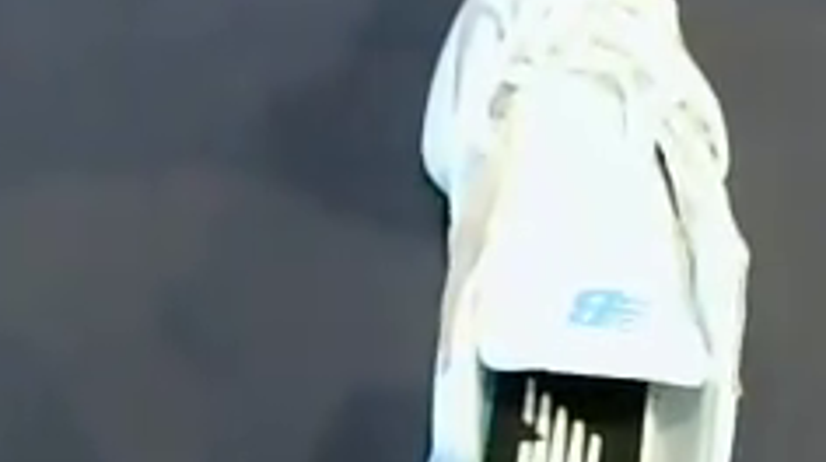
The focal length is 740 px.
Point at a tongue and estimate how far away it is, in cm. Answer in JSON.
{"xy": [586, 288], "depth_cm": 19.0}
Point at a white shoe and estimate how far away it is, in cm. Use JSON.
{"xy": [572, 145], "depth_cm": 20.7}
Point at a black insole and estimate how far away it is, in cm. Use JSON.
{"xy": [565, 442], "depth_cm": 24.5}
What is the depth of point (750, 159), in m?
0.310
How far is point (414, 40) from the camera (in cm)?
31.0
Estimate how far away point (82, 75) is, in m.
0.298
